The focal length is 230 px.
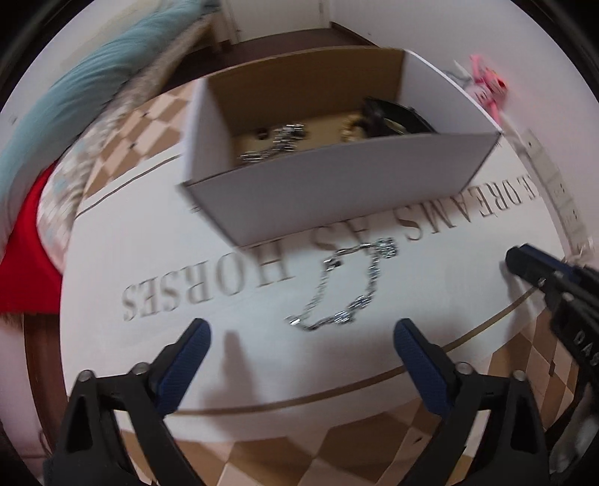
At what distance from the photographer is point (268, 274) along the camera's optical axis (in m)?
0.14

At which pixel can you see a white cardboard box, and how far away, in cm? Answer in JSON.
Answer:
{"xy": [337, 191], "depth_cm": 11.7}

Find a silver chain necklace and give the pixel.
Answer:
(344, 288)

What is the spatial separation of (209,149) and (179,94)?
0.843 feet

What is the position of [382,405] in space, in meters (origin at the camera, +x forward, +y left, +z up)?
(0.107, -0.048, -0.089)

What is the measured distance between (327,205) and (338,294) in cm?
5.2

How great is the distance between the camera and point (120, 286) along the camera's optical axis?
15.1 centimetres

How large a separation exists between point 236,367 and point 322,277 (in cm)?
7.7

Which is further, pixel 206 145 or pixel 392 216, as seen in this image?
pixel 392 216

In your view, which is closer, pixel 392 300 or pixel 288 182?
pixel 288 182

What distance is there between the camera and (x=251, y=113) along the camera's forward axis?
0.557 ft

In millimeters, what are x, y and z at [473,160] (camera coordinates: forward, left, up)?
(107, -110, 59)

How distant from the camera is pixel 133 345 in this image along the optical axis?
133 millimetres

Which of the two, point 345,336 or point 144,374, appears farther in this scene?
point 345,336

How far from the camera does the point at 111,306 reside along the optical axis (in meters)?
0.15

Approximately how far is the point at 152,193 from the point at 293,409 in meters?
0.21

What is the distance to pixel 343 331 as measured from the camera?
126mm

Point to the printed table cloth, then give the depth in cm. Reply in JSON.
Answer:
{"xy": [157, 239], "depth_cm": 16.2}

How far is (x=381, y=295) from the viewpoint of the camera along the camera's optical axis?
0.13m

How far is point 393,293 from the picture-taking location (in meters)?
0.13
